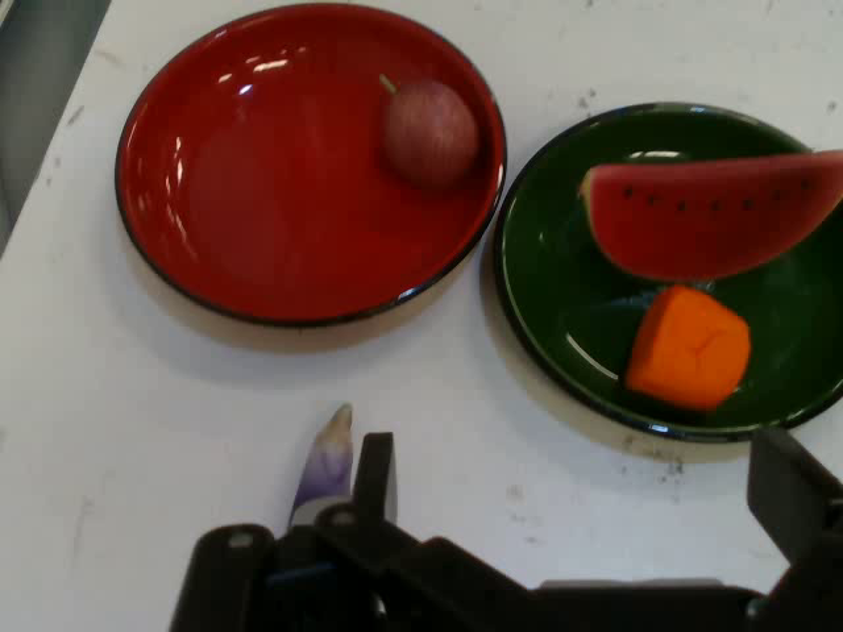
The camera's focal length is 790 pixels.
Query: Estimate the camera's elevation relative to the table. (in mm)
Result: Approximately 443 mm
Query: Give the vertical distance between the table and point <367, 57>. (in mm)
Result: Approximately 19 mm
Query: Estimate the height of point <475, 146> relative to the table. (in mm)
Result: Approximately 35 mm
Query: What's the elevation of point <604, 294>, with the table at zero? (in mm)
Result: Approximately 0 mm
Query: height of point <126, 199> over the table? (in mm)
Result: Approximately 43 mm
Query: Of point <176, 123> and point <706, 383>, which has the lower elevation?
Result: Point <176, 123>
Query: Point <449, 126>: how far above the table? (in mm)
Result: Approximately 55 mm
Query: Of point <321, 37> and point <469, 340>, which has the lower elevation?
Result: Point <469, 340>
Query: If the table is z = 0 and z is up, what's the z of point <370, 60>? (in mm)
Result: Approximately 18 mm
